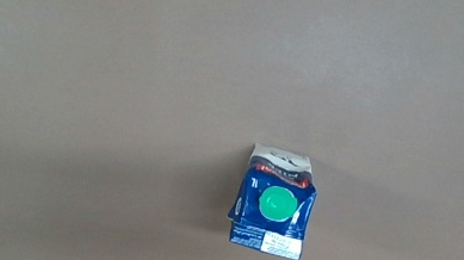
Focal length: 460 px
Depth to the green cap located at column 278, row 205, please. Reply in plain English.
Answer:
I'd say 17.1 in.
Before I do anything, I need to know how wide the green cap located at column 278, row 205 is. Reply in plain English.
Answer:
Approximately 1.4 in.
